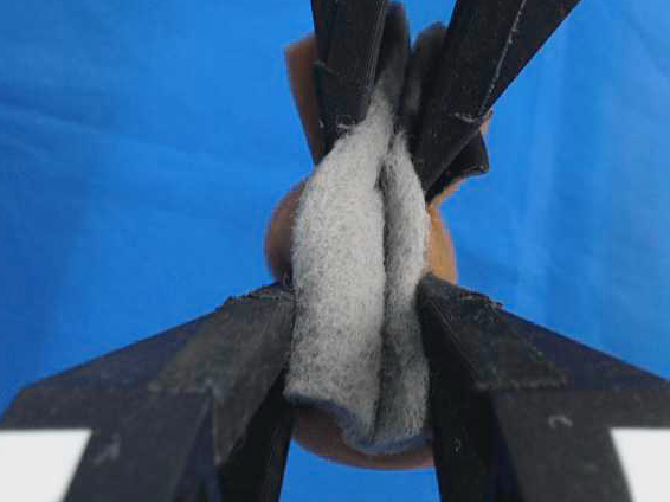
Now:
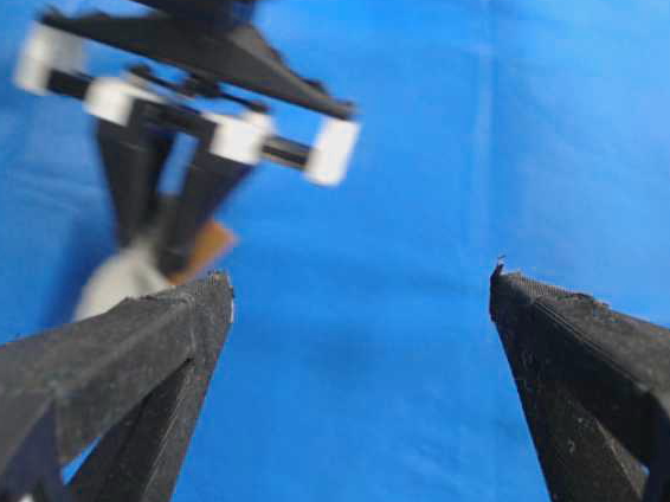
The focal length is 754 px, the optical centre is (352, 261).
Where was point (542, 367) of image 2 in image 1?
on the gripper
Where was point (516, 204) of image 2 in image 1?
[589, 157]
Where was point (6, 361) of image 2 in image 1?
on the gripper
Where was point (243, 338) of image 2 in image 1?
hidden
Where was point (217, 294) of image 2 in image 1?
on the gripper
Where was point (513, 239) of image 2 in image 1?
[580, 206]
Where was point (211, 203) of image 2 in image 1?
moved
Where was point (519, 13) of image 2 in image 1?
out of view
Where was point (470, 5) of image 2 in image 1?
out of view
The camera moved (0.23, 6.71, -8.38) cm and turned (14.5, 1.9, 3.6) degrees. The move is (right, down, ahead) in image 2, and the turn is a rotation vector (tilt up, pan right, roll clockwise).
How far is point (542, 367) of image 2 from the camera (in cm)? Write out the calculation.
Same point in image 1: it moves with the camera, so can't triangulate
Depth: about 13.7 cm
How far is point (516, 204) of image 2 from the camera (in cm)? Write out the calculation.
Same point in image 1: (589, 157)
Lens distortion: small
Corrected for the turn = (589, 157) rotated by (-14.5, -1.9, -3.6) degrees = (560, 335)
Disparity in y = 335 - 204 = 131 px
Pixels from centre = 335 - 261 = 74 px
Depth = (focal length * move down - pixels from centre * move ahead) / disparity = (754 * 6.71 - 74 * (-8.38)) / 131 = (5059.34 - (-620.12)) / 131 = 5679.46 / 131 = 43.4 cm
